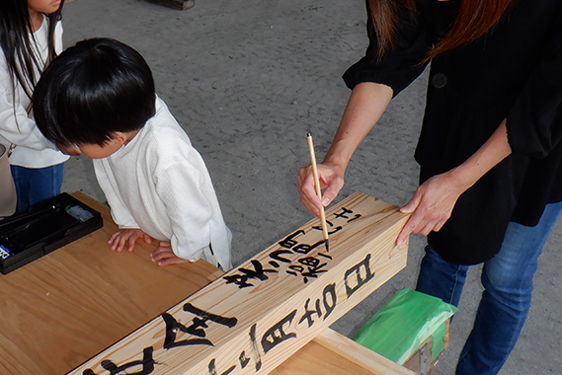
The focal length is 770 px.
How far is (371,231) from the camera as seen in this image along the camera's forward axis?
1392 millimetres

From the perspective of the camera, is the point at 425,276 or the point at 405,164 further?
the point at 405,164

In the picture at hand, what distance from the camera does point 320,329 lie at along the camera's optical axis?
4.33 ft

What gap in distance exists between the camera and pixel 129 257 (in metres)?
1.54

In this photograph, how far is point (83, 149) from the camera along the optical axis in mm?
1562

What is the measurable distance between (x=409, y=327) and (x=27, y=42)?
1221mm

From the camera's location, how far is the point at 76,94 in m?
1.48

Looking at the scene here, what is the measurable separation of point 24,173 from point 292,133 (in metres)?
1.46

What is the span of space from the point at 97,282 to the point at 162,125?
365 millimetres

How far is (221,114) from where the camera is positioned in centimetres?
363

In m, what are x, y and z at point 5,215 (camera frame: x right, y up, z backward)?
(-0.77, -0.08, -2.12)

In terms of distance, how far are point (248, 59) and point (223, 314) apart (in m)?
3.12

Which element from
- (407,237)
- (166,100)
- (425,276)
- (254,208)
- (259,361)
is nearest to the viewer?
(259,361)

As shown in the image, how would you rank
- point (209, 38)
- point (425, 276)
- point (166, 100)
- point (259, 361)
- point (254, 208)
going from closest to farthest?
point (259, 361) → point (425, 276) → point (254, 208) → point (166, 100) → point (209, 38)

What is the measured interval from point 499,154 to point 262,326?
0.56m

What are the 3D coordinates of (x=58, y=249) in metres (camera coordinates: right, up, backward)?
(-0.46, -0.13, -1.56)

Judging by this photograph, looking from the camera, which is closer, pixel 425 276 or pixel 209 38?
pixel 425 276

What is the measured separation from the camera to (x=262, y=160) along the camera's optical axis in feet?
10.8

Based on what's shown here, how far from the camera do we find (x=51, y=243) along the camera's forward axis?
155 cm

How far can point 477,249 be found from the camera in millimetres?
1631

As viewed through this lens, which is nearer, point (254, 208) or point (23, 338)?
point (23, 338)

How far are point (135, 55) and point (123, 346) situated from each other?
68cm

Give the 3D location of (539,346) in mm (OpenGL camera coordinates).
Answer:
(758, -468, -2354)
